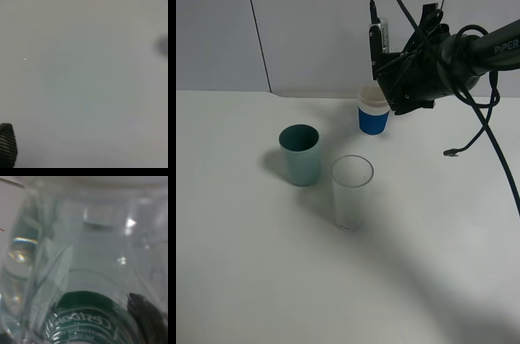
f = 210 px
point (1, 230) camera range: 0.290 meters
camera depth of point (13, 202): 0.259 meters
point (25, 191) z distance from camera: 0.249 meters
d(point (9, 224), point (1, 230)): 0.019 meters
